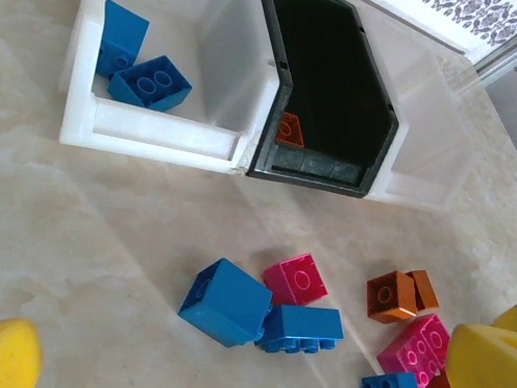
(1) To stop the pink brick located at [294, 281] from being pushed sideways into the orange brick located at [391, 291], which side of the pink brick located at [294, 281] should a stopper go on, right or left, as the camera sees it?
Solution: right
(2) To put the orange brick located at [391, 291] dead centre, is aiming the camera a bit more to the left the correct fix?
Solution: no
